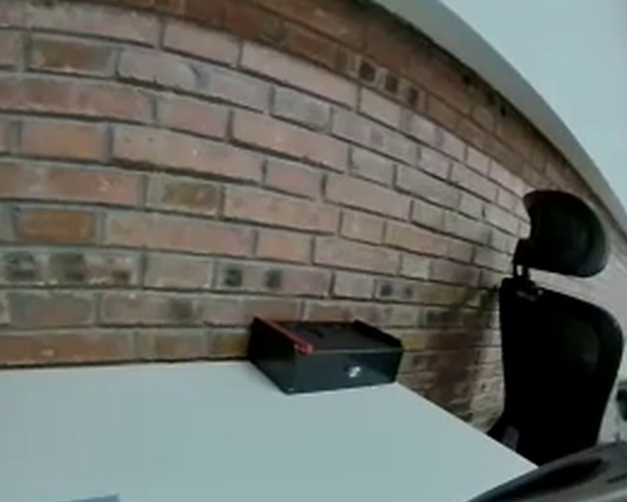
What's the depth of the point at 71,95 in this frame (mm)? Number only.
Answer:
425
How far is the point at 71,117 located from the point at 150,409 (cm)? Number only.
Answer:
40.3
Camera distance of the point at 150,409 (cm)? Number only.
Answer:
38.2
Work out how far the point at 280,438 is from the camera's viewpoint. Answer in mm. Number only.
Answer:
386
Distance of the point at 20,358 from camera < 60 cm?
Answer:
Yes
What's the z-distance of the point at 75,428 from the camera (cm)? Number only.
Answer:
30.2
